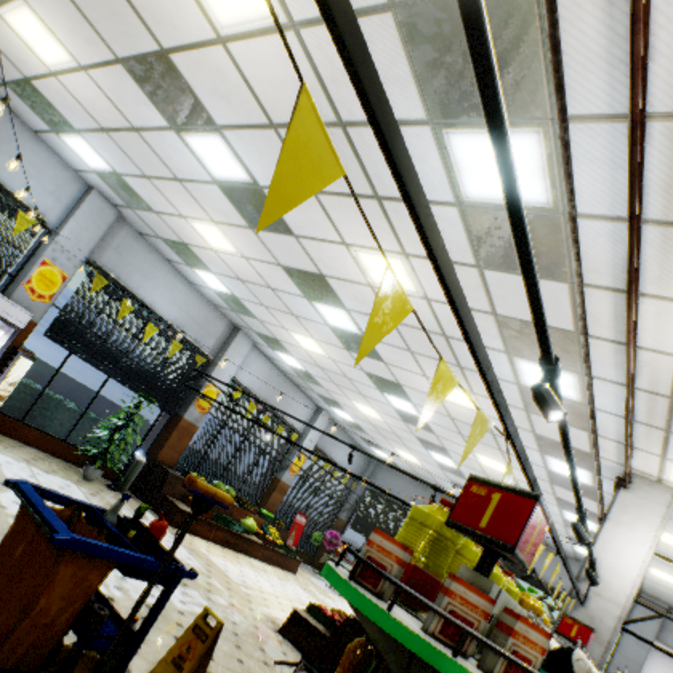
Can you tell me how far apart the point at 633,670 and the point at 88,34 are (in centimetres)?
1895

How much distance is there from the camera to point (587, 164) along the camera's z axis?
12.5 ft

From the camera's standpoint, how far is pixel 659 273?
433 centimetres

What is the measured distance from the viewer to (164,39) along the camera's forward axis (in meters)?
4.92

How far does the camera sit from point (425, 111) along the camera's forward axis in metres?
4.11

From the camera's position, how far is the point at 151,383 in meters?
11.9

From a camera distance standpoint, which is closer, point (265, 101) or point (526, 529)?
point (526, 529)

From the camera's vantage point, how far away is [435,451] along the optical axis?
13897 mm

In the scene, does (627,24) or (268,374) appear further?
(268,374)

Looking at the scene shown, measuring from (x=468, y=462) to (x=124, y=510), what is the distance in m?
8.22

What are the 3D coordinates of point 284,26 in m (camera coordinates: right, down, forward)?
(-0.42, -2.34, 4.09)

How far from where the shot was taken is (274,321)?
11219 millimetres

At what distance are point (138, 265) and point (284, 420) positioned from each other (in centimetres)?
725

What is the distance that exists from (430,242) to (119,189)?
9.01m

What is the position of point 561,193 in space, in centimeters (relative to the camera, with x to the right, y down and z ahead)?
(166, -105, 413)

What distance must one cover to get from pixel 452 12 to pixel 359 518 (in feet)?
63.0

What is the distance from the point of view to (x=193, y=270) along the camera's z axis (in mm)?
11122

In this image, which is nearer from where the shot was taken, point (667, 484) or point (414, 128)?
point (414, 128)

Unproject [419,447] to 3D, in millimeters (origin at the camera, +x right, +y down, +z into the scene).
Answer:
(2270, 3206, 14623)

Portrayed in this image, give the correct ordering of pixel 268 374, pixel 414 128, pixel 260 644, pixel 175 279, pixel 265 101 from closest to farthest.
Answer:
1. pixel 414 128
2. pixel 265 101
3. pixel 260 644
4. pixel 175 279
5. pixel 268 374

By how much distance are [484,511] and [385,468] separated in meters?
19.8

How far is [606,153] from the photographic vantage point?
366 centimetres

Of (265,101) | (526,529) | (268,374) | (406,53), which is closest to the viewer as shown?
(526,529)
